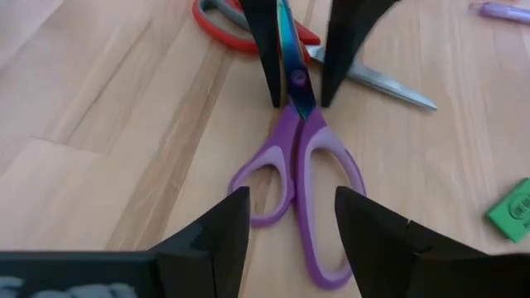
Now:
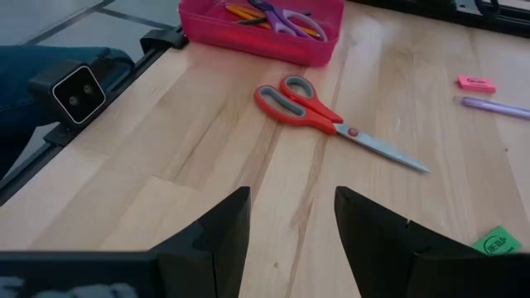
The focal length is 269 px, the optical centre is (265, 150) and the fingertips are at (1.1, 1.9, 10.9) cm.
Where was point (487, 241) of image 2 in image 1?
[512, 201]
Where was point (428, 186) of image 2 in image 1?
[435, 129]
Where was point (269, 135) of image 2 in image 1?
[214, 67]
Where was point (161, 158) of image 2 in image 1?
[48, 109]
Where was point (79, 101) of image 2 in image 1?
out of view
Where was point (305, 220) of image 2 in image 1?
[265, 189]
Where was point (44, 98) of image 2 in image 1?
out of view
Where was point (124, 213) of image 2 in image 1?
out of view
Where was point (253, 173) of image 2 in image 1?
[190, 124]
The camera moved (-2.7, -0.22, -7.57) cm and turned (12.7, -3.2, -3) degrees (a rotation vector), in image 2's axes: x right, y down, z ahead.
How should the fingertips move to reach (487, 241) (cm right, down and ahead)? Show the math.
In image 1: (512, 201)
Lens distortion: small
Corrected for the turn = (512, 201) rotated by (-12.7, 3.2, 3) degrees = (558, 287)
Disparity in x = 558 - 487 = 71 px
Pixels from centre = 558 - 265 = 293 px
Depth = (focal length * move right - pixels from centre * move ahead) / disparity = (269 * (-2.7) - 293 * (-7.57)) / 71 = (-726.3 - (-2218.01)) / 71 = 1491.71 / 71 = 21.0 cm
Right of the camera ≈ 17.6 cm
Down from the camera ≈ 7.2 cm
Offset = (right, down, depth) - fingertips = (17.6, 7.2, 21.0) - (1.1, 1.9, 10.9) = (16.5, 5.3, 10.1) cm
Between the fingers? no
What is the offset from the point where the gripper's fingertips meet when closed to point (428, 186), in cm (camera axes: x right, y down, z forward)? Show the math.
In image 1: (435, 129)
Lens distortion: small
Corrected for the turn = (435, 129) rotated by (-12.7, 3.2, 3) degrees = (458, 199)
Disparity in x = 458 - 428 = 30 px
Pixels from centre = 458 - 265 = 193 px
Depth = (focal length * move right - pixels from centre * move ahead) / disparity = (269 * (-2.7) - 193 * (-7.57)) / 30 = (-726.3 - (-1461.01)) / 30 = 734.71 / 30 = 24.5 cm
Right of the camera ≈ 15.0 cm
Down from the camera ≈ 3.3 cm
Offset = (right, down, depth) - fingertips = (15.0, 3.3, 24.5) - (1.1, 1.9, 10.9) = (13.9, 1.4, 13.6) cm
Between the fingers? no
